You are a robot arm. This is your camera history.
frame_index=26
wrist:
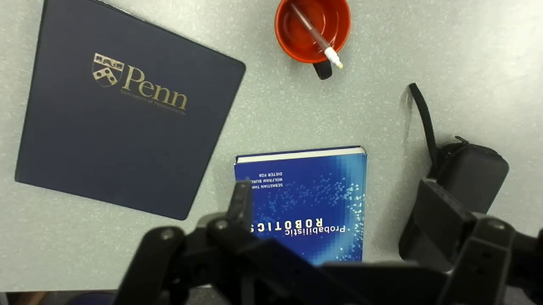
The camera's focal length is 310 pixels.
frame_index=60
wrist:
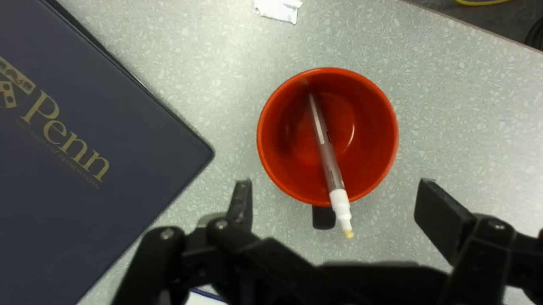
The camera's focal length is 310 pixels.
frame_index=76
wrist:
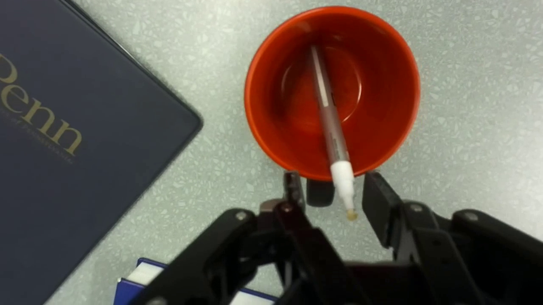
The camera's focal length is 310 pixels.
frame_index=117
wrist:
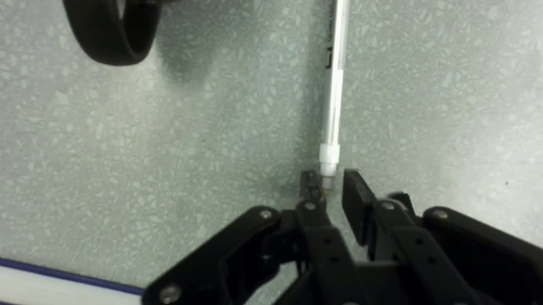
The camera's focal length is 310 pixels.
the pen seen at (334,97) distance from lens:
17.1 cm.
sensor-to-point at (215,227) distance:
19.0 cm.
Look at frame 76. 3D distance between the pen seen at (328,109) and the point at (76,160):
22.1 cm.
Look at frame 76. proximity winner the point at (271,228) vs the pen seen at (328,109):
The point at (271,228).
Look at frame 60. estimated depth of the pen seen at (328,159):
22.9 cm.
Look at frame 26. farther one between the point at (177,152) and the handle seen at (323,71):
The point at (177,152).
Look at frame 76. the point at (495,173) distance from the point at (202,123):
24.0 cm.
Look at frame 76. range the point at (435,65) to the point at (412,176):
8.8 cm.
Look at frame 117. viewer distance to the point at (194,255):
9.8 cm.
